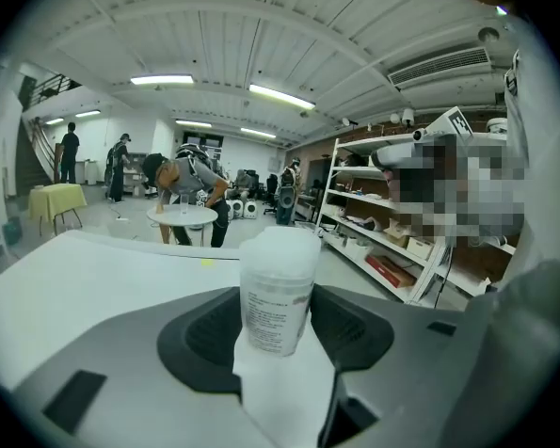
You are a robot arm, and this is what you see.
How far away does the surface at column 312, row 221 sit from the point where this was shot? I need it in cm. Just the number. 402.5
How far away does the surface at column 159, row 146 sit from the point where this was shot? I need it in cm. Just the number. 344.5
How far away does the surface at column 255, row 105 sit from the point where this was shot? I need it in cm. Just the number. 321.5
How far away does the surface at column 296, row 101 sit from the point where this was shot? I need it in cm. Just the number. 217.0
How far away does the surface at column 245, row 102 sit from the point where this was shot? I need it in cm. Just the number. 301.9
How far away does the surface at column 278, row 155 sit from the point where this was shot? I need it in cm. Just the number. 537.9
